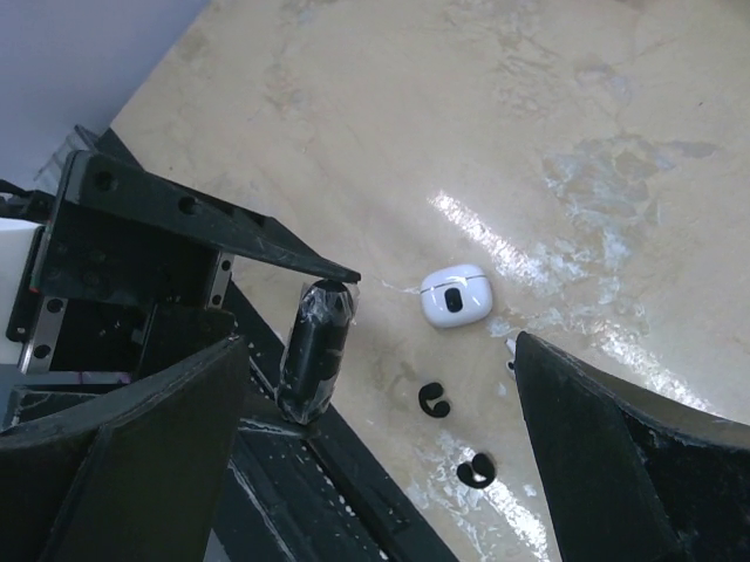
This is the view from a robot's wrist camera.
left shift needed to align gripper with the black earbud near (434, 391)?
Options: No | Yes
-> No
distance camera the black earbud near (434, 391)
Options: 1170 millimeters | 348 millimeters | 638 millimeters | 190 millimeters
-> 348 millimeters
